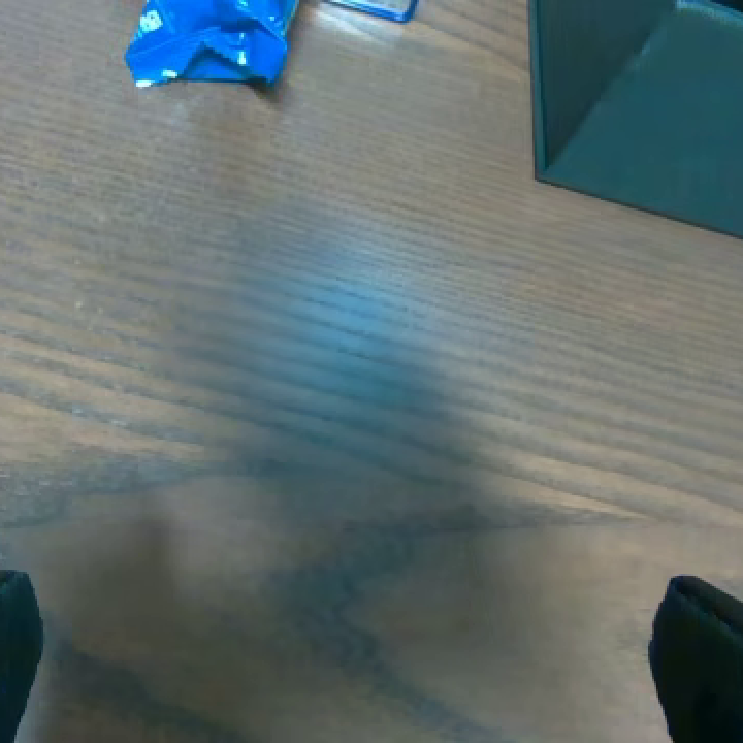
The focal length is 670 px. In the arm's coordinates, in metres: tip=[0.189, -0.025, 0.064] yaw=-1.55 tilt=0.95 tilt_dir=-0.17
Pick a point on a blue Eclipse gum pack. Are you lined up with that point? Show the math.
Blue Eclipse gum pack: pixel (205, 40)
Where the gripper would land if it went straight down: (253, 650)
Offset right in the picture ≈ -0.032 m
Offset up in the picture ≈ 0.191 m
Picture right, in the arm's axes = (cos(yaw), sin(yaw)) = (cos(-1.55), sin(-1.55)) = (0.021, -1.000)
Picture up, in the arm's axes = (-sin(yaw), cos(yaw)) = (1.000, 0.021)
Move = offset right * picture right + offset up * picture up = -0.032 * (0.021, -1.000) + 0.191 * (1.000, 0.021) = (0.190, 0.036) m
Target = tip + move = (0.189, -0.025) + (0.190, 0.036) = (0.379, 0.011) m
Distance to move = sqrt(0.190^2 + 0.036^2) = 0.193 m
Lined up (within 0.02 m)? 0.193 >= 0.02, so no
